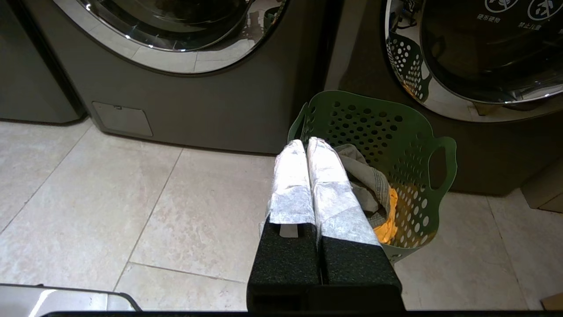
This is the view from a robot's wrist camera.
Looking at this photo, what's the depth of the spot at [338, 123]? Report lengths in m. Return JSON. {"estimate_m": 0.752}
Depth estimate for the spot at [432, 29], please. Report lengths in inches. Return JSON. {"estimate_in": 21.4}
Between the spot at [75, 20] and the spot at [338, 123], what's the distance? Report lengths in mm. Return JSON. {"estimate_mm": 650}
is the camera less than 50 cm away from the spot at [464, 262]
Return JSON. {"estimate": false}
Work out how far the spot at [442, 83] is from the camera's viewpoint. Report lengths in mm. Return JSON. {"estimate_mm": 618}
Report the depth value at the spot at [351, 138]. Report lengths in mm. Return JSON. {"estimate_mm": 776}
